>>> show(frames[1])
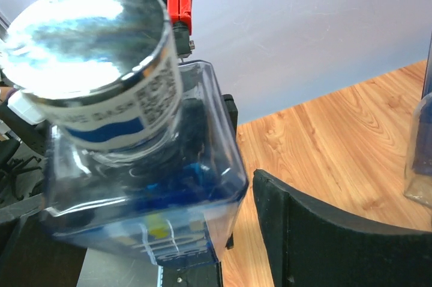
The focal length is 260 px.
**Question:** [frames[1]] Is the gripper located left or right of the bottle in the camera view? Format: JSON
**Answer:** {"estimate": "left"}

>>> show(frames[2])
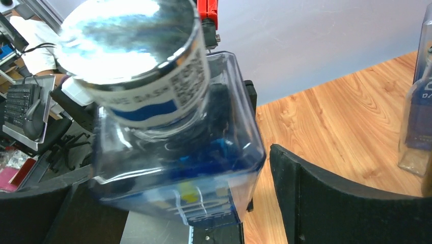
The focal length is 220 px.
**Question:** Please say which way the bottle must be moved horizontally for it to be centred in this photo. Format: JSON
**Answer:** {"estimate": "left"}

